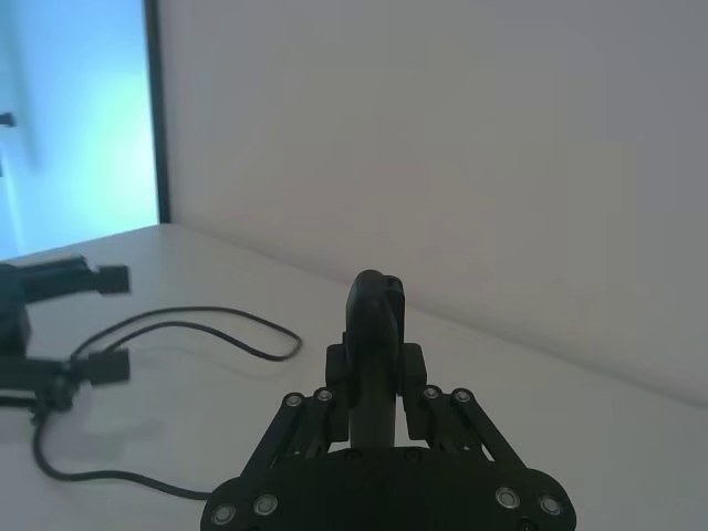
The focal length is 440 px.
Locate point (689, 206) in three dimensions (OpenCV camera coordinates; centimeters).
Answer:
(33.1, -5.9, 42.4)

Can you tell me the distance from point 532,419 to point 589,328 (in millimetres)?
177

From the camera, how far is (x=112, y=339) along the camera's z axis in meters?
0.46

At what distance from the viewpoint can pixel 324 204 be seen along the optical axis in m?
0.64

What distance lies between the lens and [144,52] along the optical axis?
708 mm

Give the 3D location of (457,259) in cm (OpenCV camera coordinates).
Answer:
(13.5, -0.8, 56.1)

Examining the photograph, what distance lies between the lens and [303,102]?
0.60 meters

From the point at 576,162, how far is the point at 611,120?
50 millimetres

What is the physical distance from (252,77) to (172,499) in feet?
1.80

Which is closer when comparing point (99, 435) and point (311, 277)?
point (99, 435)

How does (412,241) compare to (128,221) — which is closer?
(412,241)

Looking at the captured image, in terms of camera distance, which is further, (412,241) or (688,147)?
(412,241)

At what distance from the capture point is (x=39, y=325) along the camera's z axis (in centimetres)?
46.7

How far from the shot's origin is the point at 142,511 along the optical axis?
294 mm

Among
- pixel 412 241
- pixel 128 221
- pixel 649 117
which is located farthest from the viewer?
pixel 128 221

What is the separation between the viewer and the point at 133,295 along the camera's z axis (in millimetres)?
535

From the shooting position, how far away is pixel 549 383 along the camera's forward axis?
0.43m

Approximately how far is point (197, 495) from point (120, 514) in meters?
0.05

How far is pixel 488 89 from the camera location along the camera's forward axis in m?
0.48

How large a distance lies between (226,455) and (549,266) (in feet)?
1.30

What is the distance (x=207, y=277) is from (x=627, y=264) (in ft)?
1.70

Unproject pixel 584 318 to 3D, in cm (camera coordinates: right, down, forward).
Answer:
(26.9, 6.1, 50.3)

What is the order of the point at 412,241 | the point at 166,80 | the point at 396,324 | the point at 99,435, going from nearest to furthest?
the point at 396,324, the point at 99,435, the point at 412,241, the point at 166,80
